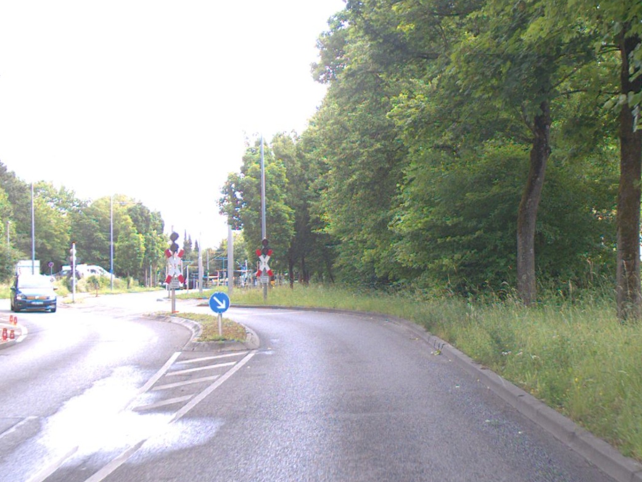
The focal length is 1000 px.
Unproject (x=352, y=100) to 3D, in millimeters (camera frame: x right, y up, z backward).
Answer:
(1120, 4679, -35073)

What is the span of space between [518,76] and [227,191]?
38.9 metres

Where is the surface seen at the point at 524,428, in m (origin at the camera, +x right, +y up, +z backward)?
(1.93, -1.69, -9.29)

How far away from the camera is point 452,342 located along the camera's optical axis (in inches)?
692

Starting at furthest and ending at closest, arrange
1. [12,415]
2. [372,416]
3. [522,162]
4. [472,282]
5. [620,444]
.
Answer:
[522,162] → [472,282] → [12,415] → [372,416] → [620,444]

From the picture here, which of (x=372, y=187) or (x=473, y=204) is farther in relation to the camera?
(x=372, y=187)

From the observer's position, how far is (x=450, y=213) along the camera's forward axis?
26.3 m

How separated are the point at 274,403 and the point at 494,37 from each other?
10.3 m

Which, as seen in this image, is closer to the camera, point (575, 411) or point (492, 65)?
point (575, 411)

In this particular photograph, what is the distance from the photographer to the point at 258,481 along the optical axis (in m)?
7.23

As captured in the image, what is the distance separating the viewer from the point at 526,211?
23.1 metres

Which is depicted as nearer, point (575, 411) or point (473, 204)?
point (575, 411)

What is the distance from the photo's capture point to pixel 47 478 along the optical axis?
750 cm

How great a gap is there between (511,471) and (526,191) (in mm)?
16340

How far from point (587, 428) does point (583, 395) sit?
0.84 meters

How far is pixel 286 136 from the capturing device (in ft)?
214

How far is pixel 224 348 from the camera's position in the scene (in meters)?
19.2

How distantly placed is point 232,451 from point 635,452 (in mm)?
3275

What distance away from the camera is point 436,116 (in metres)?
25.3

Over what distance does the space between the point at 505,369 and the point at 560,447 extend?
4.67m

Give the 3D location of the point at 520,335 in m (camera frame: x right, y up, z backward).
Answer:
(2.93, -1.32, -14.48)

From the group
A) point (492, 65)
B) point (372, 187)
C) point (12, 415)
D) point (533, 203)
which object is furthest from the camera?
point (372, 187)

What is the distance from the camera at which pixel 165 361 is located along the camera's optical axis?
666 inches
